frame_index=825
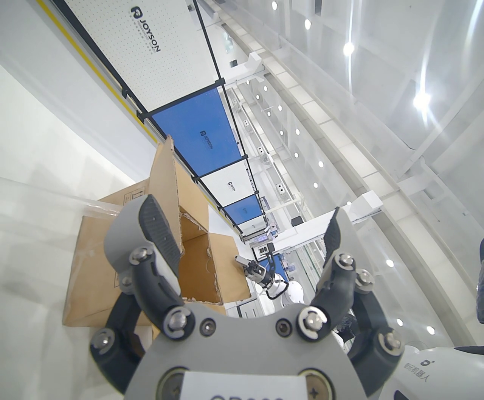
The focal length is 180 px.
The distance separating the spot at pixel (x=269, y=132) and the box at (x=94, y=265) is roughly 7.9 metres.
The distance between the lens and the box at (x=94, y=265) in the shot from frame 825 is 0.3 metres.
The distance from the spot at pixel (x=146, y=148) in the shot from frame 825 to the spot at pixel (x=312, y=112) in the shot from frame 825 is 5.3 metres.
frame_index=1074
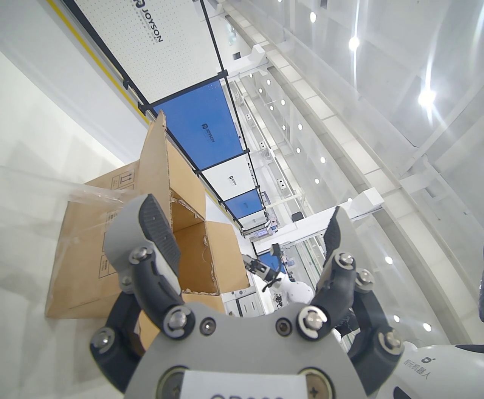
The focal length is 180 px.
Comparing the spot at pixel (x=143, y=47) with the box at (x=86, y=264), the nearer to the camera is the box at (x=86, y=264).
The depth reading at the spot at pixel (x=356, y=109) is 4.9 metres.
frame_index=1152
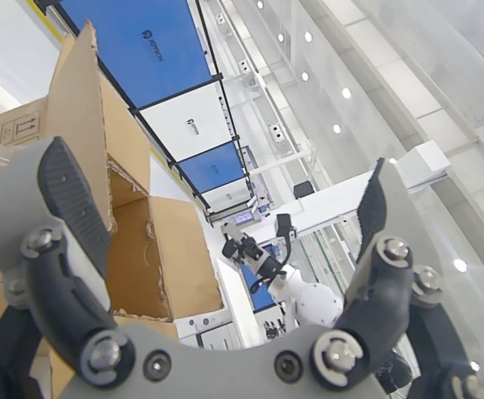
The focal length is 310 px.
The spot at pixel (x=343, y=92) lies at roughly 6.0 metres from the camera.
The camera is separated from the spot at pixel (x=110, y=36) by 2.4 metres.
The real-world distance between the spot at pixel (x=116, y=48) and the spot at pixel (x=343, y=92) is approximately 4.7 metres.
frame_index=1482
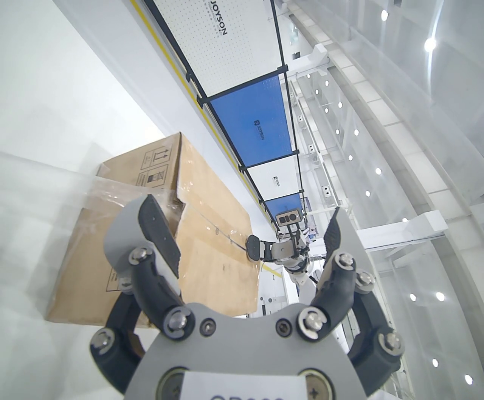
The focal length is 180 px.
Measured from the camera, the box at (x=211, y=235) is 0.3 metres away.
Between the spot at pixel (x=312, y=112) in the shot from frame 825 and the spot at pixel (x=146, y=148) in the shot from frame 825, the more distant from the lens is the spot at pixel (x=312, y=112) in the shot from frame 825.
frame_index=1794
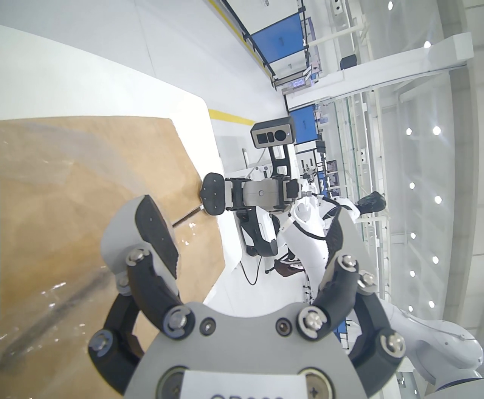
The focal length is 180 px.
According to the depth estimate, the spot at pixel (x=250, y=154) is 2.7 metres from the camera.
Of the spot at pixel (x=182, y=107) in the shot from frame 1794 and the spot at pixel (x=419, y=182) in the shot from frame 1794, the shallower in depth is the spot at pixel (x=182, y=107) in the shot from frame 1794.
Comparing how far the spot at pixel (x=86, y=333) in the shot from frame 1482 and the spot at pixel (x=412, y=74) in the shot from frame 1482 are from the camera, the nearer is the spot at pixel (x=86, y=333) in the shot from frame 1482.
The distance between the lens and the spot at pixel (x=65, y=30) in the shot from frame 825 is 1.4 metres.
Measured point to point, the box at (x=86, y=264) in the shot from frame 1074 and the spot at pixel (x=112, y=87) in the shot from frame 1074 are 2.2 metres apart.
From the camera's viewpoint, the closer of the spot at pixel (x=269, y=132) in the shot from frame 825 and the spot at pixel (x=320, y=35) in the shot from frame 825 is the spot at pixel (x=320, y=35) in the shot from frame 825.
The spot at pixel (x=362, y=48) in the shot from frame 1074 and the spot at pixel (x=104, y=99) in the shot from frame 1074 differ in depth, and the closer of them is the spot at pixel (x=104, y=99) in the shot from frame 1074.
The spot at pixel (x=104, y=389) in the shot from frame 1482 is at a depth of 0.2 metres.
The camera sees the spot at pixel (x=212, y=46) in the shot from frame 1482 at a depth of 1.9 metres.
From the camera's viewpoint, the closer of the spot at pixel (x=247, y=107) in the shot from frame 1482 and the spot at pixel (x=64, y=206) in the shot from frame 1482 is the spot at pixel (x=64, y=206) in the shot from frame 1482.
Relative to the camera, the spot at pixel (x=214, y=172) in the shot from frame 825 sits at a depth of 3.5 metres.
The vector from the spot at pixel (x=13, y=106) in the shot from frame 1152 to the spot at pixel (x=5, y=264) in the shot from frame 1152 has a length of 0.6 metres.
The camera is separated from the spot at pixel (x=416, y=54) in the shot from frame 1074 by 3.0 metres.
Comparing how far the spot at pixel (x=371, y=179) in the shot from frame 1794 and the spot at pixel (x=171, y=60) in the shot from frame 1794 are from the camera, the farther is the spot at pixel (x=371, y=179) in the shot from frame 1794.
